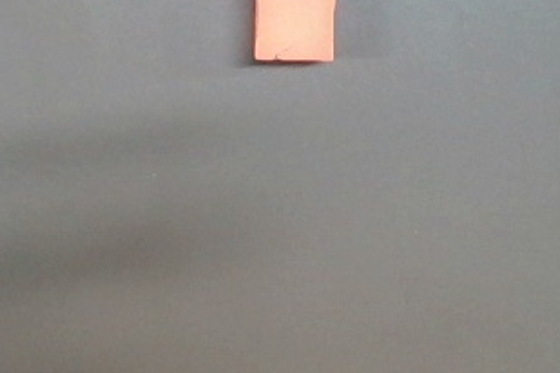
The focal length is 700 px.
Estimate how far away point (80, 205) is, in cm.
63.8
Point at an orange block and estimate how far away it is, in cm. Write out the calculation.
Location: (296, 26)
Opposite edges: (251, 23), (336, 23)
Size in pixels = 336 − 251 = 85 px
Actual size ≈ 7.0 cm
Depth = focal length × actual size ÷ size in pixels = 700 × 7.0 ÷ 85 = 57.6 cm
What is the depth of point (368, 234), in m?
0.634
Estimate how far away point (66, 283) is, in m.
0.652
